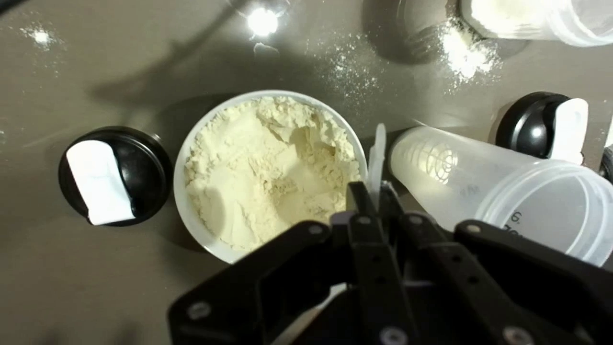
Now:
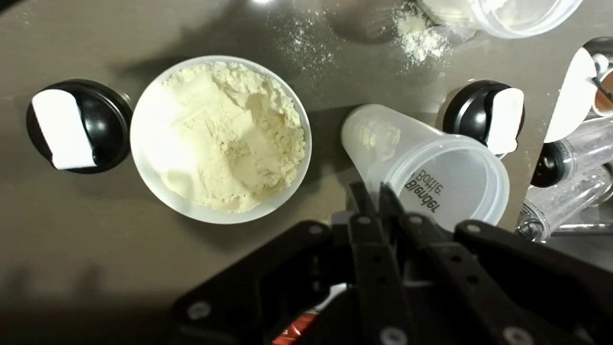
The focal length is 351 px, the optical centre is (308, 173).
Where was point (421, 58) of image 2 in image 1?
[470, 75]
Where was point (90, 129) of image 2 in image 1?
[127, 179]
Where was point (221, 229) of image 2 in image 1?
hidden
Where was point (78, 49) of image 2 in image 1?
[110, 94]
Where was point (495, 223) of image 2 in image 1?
[603, 256]
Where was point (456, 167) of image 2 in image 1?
[539, 192]
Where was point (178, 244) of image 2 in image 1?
hidden
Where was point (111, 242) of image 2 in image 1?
[149, 297]
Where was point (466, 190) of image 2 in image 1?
[555, 218]
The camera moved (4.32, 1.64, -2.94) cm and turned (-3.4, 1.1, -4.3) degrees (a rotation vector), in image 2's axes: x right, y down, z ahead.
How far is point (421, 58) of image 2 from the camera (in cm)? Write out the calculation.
Same point in image 1: (470, 75)
Lens distortion: small
With the camera's turn undone = (470, 75) rotated by (3.4, -1.1, 4.3) degrees = (472, 66)
Disparity in x = 472 − 421 = 51 px
Pixels from centre = 472 − 308 = 164 px
Depth = (focal length × move right − pixels from centre × move ahead) / disparity = (351 × 4.32 − 164 × (-2.94)) / 51 = (1516.32 − (-482.16)) / 51 = 1998.48 / 51 = 39.2 cm
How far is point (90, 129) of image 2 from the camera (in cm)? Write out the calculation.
Same point in image 1: (127, 179)
Lens distortion: small
With the camera's turn undone = (127, 179) rotated by (3.4, -1.1, 4.3) degrees = (119, 144)
Disparity in x = 119 − 90 = 29 px
Pixels from centre = 119 − 308 = -189 px
Depth = (focal length × move right − pixels from centre × move ahead) / disparity = (351 × 4.32 − (-189) × (-2.94)) / 29 = (1516.32 − 555.66) / 29 = 960.66 / 29 = 33.1 cm
